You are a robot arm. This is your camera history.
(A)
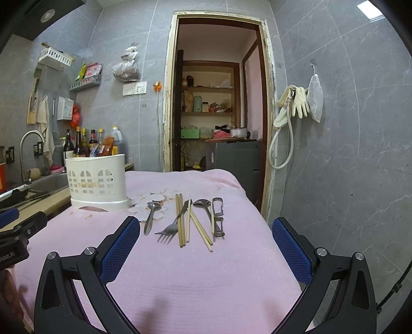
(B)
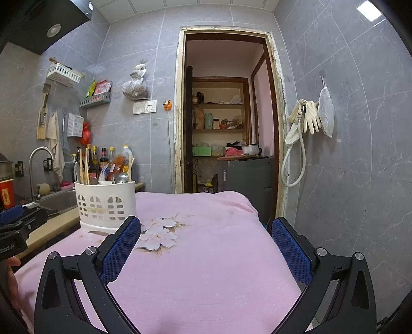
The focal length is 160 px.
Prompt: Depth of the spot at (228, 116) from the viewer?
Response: 2264 mm.

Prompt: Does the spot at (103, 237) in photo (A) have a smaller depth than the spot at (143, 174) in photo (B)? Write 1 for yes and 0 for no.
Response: 1

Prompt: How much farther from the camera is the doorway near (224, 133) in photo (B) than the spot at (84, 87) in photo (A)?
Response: 1495 mm.

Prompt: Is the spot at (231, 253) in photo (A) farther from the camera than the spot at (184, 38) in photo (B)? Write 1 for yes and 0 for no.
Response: 0

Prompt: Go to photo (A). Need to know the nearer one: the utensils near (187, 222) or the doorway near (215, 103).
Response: The utensils.

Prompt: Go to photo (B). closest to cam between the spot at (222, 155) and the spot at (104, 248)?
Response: The spot at (104, 248).

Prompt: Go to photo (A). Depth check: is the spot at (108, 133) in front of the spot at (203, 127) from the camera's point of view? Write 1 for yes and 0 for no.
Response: 1

